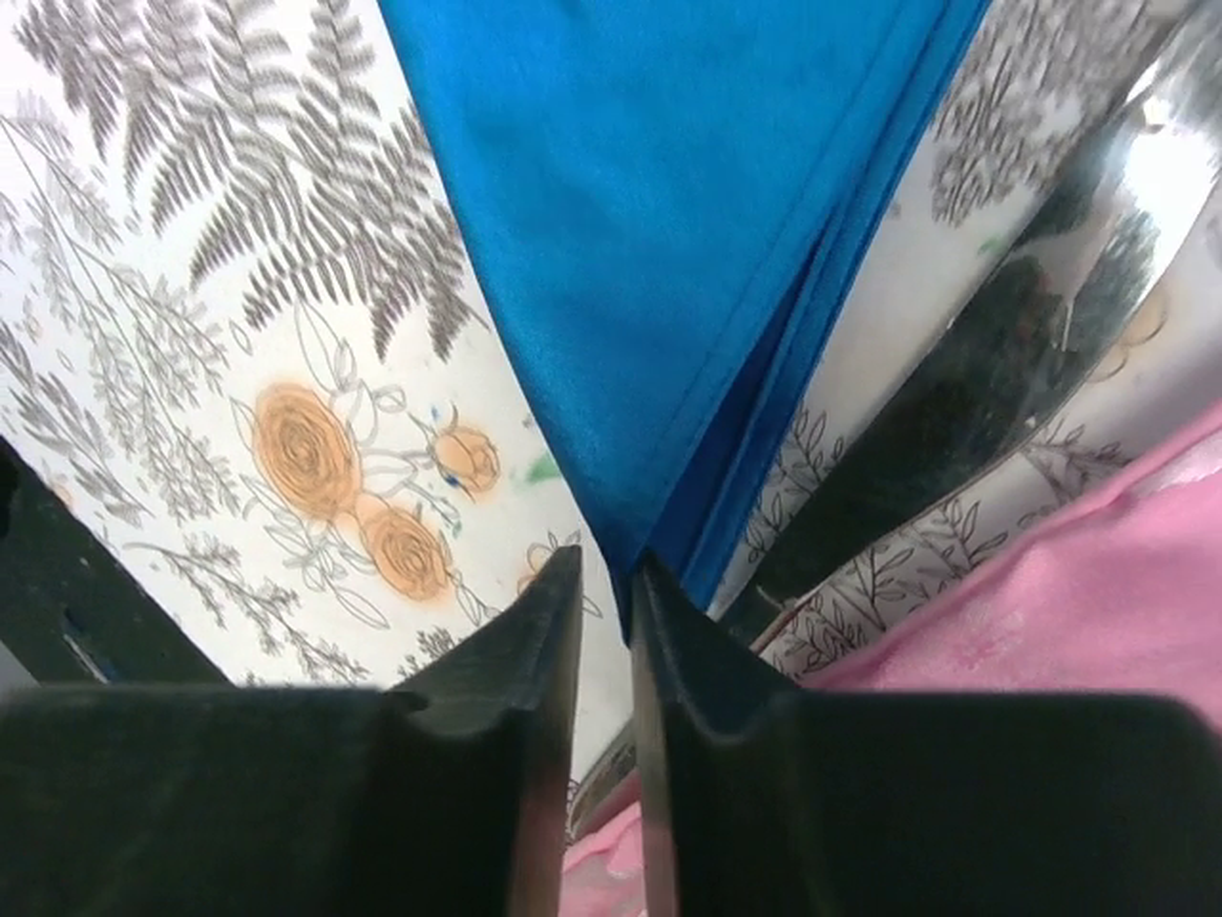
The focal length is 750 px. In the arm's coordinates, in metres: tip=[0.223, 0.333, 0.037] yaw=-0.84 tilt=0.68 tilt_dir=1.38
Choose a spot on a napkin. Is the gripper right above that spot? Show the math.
Napkin: at (673, 170)
Going straight down, the gripper lands at: (613, 554)
Error right in the image ≈ 0.006 m
Error up in the image ≈ 0.074 m
Image right, in the arm's axes = (cos(yaw), sin(yaw)) = (cos(-0.84), sin(-0.84)) = (0.667, -0.745)
Image up, in the arm's axes = (-sin(yaw), cos(yaw)) = (0.745, 0.667)
Move = error right * image right + error up * image up = 0.006 * (0.667, -0.745) + 0.074 * (0.745, 0.667) = (0.059, 0.045) m
Target = tip + move = (0.223, 0.333) + (0.059, 0.045) = (0.282, 0.378) m
Length of the move = sqrt(0.059^2 + 0.045^2) = 0.074 m
Lined up (within 0.02 m)? 0.074 >= 0.02, so no
